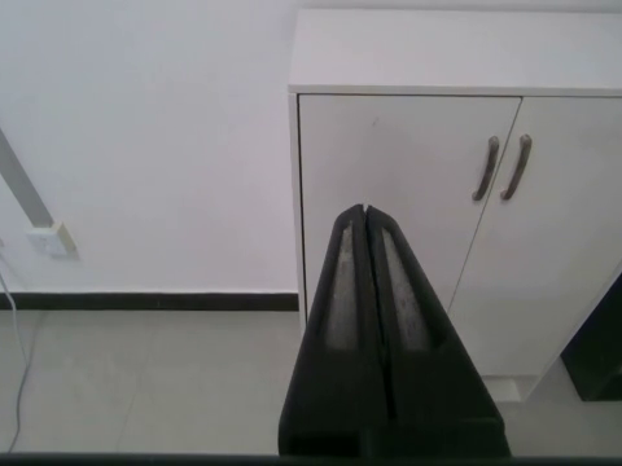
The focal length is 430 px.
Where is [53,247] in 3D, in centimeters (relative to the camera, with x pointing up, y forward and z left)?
(-3.4, 97.9, 57.7)

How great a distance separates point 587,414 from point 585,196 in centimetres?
70.7

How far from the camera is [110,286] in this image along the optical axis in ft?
3.636

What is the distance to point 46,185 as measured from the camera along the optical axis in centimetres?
88.5

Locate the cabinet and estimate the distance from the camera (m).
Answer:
[502, 52], 0.508 m

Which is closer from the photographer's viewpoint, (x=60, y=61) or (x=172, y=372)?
(x=60, y=61)

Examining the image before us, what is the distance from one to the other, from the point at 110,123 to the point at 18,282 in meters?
0.593

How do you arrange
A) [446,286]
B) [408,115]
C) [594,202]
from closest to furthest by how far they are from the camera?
[408,115] → [594,202] → [446,286]

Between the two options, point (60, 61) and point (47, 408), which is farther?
point (47, 408)

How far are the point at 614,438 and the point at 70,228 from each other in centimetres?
131.7

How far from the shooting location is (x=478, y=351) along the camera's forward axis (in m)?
0.808

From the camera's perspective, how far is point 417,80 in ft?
1.448

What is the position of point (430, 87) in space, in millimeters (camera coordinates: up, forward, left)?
(151, 436, -124)

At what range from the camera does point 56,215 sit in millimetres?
941

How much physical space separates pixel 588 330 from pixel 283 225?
2.367 ft

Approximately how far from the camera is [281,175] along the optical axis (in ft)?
2.736

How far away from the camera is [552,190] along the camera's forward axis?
532 millimetres

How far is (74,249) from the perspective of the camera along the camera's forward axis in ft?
3.321
